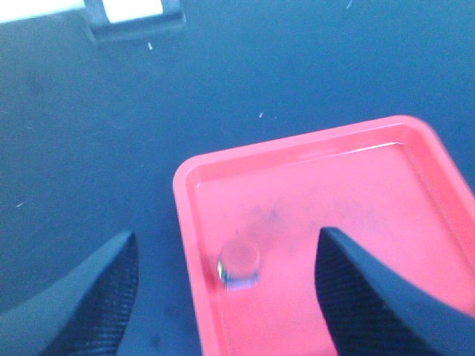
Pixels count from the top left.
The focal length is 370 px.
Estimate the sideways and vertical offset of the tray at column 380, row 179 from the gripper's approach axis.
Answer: right by 19.8 cm; down by 12.4 cm
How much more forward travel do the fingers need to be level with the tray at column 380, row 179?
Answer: approximately 33.1 cm
